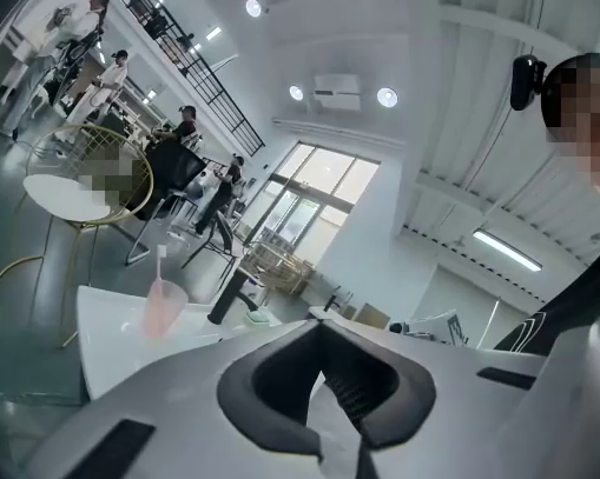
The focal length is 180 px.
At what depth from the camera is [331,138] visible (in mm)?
5191

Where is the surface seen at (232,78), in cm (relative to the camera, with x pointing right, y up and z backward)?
(-211.4, 479.6, -405.2)

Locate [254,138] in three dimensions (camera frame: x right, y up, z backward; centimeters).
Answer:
(-167.6, 357.7, -571.8)

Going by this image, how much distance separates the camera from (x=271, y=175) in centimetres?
584.6

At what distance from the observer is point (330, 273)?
12.694 feet

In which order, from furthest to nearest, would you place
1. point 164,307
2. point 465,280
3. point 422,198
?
point 465,280, point 422,198, point 164,307

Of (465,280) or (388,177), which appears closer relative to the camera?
(465,280)

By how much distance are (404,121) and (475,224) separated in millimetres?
3404

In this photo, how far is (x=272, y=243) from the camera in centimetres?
358.5

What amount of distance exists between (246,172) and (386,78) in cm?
513.8

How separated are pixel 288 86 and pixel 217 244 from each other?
5.71 m

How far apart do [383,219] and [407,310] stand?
204.5 cm

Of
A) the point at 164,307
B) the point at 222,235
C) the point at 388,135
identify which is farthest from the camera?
the point at 388,135

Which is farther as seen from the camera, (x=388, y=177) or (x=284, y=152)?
(x=284, y=152)

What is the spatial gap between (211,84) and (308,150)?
12.114ft

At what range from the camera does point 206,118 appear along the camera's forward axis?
14.001 ft

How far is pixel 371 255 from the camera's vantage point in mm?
3657

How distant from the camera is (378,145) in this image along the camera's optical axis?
435.6cm

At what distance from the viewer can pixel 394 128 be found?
4.02 meters

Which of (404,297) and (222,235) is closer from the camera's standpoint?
(222,235)

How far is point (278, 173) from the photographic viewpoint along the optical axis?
5821mm

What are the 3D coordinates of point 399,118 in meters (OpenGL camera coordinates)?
(2.578, 3.231, -3.708)

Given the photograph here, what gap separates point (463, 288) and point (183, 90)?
8229 mm
